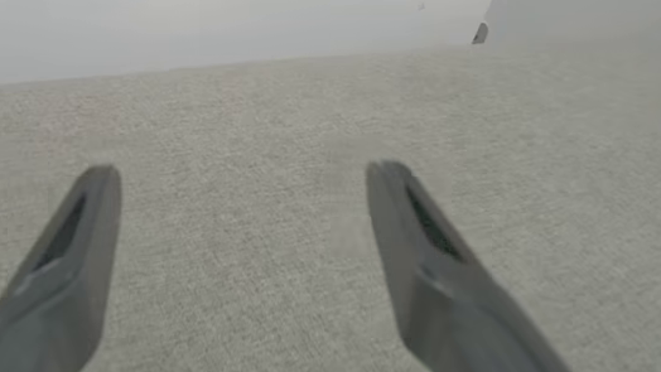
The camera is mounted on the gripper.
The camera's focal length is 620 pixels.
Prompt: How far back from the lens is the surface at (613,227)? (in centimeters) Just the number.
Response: 30.1

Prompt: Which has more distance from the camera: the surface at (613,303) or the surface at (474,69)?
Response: surface at (474,69)

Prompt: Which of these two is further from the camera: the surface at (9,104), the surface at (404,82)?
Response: surface at (404,82)

